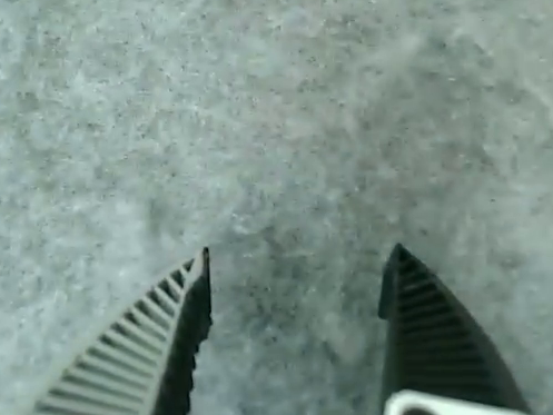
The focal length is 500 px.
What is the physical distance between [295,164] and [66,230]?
7.3 cm

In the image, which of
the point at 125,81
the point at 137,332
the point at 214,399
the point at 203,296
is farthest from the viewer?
the point at 125,81

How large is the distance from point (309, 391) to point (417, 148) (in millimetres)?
79

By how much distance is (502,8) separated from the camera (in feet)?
0.566

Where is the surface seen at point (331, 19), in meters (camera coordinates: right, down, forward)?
(0.019, -0.064, 0.171)

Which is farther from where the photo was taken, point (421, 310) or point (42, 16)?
point (42, 16)

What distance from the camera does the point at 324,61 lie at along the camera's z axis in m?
0.166

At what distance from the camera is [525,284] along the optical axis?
0.147 m

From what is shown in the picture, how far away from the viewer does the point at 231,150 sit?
6.22 inches

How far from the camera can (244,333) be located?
0.471ft

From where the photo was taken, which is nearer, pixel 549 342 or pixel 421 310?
pixel 421 310

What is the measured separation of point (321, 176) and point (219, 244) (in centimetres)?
3.8

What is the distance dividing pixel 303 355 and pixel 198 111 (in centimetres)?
8.2

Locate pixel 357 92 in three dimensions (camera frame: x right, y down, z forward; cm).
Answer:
(2.6, -3.7, 16.3)

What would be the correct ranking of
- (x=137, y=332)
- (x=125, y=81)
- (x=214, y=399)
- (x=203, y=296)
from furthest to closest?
1. (x=125, y=81)
2. (x=214, y=399)
3. (x=203, y=296)
4. (x=137, y=332)

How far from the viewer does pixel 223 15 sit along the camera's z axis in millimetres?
171

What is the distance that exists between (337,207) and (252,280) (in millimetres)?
34

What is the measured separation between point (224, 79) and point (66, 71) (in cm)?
5.3

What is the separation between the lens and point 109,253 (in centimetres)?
15.0

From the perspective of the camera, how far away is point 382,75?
0.542 ft

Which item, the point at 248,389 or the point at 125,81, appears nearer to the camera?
the point at 248,389

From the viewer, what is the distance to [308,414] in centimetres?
13.8

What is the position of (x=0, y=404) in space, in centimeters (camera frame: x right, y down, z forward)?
(-7.6, 5.4, 13.9)
